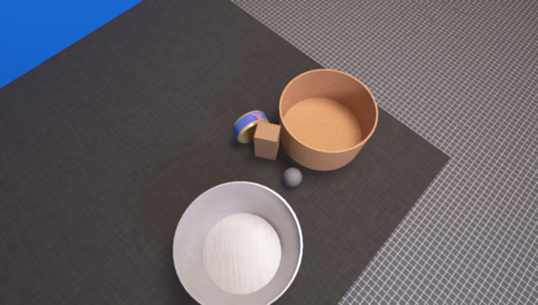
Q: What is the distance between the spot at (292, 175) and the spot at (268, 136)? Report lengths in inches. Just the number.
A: 4.1
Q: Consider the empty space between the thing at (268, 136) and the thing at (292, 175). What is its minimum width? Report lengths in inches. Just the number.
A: 1.7
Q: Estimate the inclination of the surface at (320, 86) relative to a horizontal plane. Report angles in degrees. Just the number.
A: 88
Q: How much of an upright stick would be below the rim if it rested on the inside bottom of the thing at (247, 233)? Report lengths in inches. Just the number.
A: 4.5
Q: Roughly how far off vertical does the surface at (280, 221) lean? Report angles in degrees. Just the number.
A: 20
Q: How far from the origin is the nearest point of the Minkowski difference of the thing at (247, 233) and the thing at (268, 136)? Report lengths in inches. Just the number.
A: 4.2
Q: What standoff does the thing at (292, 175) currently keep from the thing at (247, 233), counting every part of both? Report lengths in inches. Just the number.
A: 2.9
